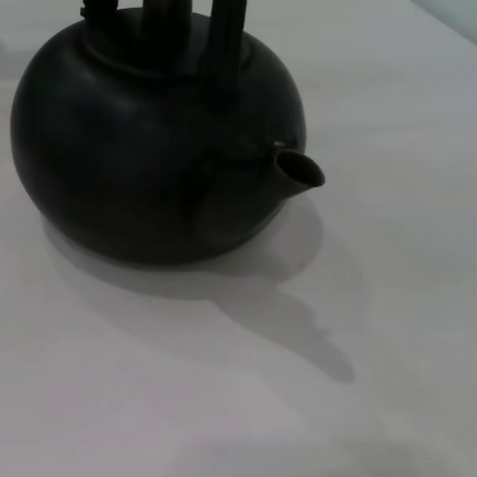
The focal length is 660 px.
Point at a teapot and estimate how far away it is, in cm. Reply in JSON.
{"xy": [159, 128], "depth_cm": 24.3}
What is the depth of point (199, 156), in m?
0.241
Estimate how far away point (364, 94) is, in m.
0.439
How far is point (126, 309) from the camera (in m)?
0.272
